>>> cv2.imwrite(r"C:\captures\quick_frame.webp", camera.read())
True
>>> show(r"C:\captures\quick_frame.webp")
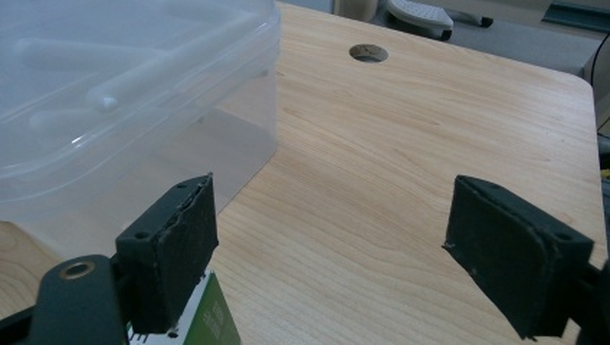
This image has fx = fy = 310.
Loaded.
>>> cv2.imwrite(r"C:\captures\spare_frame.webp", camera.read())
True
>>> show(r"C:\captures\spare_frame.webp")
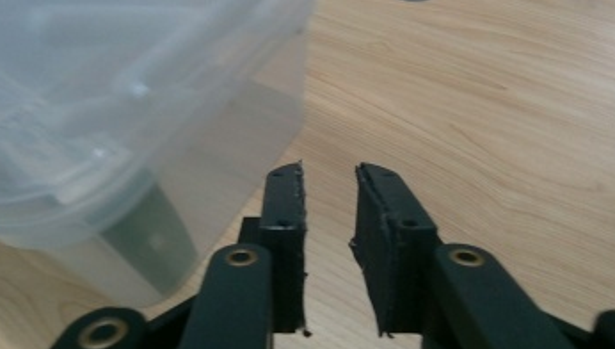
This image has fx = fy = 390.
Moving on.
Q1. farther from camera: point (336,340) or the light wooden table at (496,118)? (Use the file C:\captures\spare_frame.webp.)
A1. the light wooden table at (496,118)

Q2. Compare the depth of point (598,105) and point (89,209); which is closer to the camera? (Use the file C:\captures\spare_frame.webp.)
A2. point (89,209)

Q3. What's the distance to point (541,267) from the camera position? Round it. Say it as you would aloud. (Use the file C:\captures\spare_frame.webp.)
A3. twenty-one centimetres

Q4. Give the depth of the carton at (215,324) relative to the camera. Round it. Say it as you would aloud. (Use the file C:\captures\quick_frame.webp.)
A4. twelve centimetres

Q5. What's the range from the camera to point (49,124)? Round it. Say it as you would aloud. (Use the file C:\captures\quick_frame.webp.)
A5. twelve centimetres

